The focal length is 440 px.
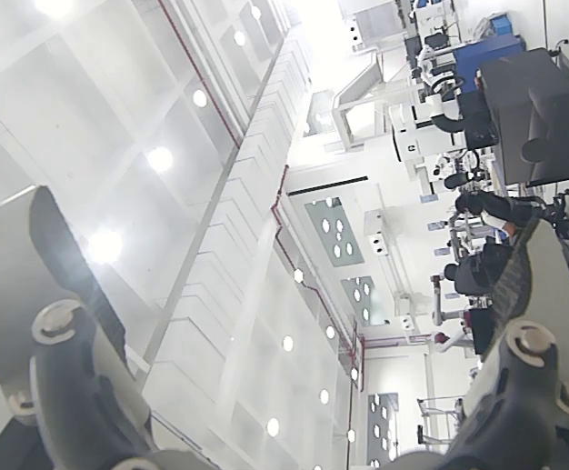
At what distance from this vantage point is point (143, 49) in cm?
521.8

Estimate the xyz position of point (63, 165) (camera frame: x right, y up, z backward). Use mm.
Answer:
(-2033, 633, -4009)

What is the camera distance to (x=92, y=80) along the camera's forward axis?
4399 mm

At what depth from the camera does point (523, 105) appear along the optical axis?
2870 mm

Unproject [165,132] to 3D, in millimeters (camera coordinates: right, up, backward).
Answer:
(-1487, 1286, -5433)

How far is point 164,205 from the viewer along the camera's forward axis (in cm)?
535.7

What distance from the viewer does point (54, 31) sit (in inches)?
156.37

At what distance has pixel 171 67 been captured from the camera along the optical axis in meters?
5.62

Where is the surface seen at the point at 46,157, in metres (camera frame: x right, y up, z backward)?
(-2.092, 0.678, -3.833)

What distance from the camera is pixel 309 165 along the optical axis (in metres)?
7.52

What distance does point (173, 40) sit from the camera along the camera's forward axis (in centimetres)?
561.8

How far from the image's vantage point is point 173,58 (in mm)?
5618
